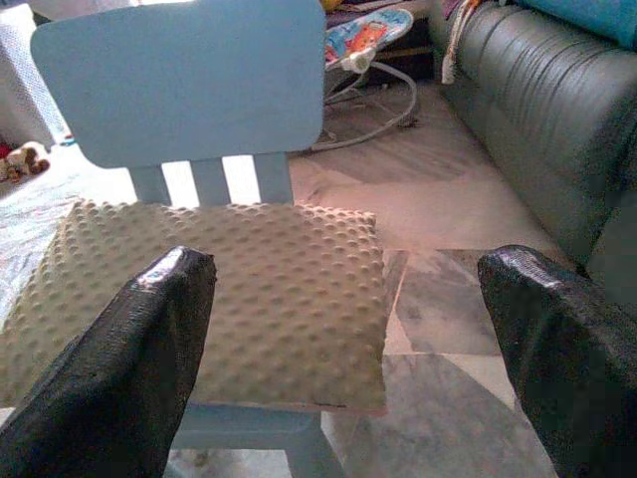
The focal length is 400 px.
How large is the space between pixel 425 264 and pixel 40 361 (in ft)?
2.607

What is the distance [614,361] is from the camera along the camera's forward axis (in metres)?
0.061

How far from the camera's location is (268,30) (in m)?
0.468

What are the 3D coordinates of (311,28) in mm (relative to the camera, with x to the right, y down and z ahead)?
(-10, -235, 463)

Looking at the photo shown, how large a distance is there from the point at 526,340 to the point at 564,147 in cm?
81.1

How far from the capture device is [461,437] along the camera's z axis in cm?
68.0

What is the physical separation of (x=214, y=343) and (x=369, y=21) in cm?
156.8

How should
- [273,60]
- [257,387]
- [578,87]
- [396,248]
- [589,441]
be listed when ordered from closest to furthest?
[589,441], [257,387], [273,60], [578,87], [396,248]

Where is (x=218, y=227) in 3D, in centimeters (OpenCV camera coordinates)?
(-11.9, -0.8, 47.9)

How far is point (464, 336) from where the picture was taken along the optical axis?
0.830 m

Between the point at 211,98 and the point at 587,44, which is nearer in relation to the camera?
the point at 211,98

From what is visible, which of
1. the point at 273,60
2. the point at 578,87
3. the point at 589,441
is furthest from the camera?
the point at 578,87

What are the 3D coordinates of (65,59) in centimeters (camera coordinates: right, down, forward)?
(-31.1, -21.4, 49.6)

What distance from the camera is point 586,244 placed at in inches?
32.44

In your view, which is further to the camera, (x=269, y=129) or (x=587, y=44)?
(x=587, y=44)

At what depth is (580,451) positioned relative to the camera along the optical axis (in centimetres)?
6.9

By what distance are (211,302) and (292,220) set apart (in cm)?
38.2

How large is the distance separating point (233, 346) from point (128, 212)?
0.874 ft

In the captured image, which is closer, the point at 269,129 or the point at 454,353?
the point at 269,129

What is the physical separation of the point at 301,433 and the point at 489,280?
36.8 centimetres

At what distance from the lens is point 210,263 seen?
103 mm

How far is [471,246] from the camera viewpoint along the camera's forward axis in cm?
101.3

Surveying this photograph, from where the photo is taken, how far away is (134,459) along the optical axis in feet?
0.214
